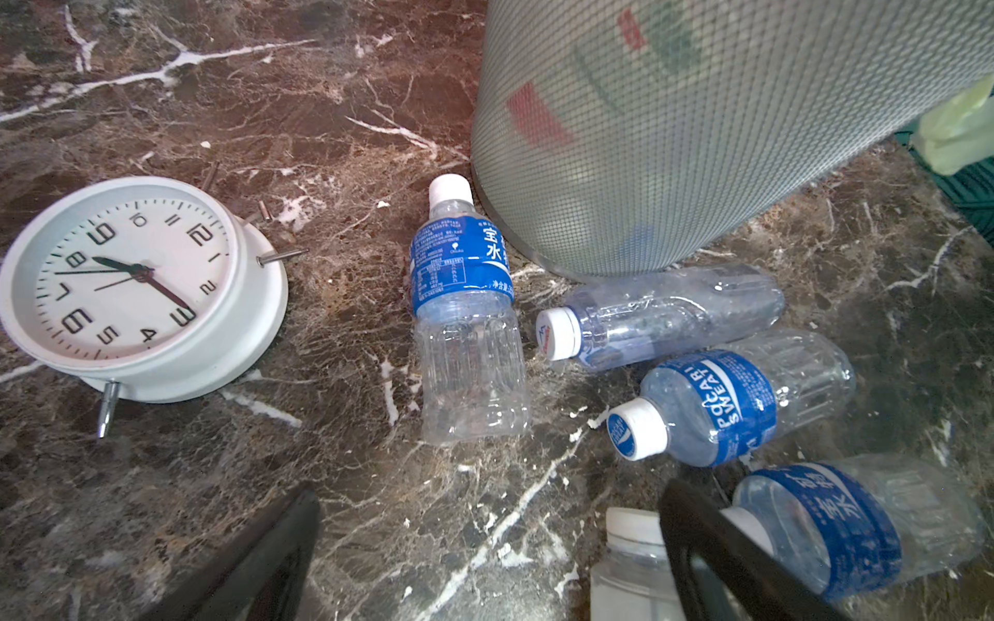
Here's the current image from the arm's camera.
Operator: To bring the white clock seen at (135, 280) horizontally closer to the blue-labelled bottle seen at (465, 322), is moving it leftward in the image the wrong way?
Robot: yes
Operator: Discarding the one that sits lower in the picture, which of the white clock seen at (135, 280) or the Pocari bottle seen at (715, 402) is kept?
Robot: the white clock
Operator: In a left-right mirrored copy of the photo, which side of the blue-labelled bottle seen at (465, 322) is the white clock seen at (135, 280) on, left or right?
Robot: right
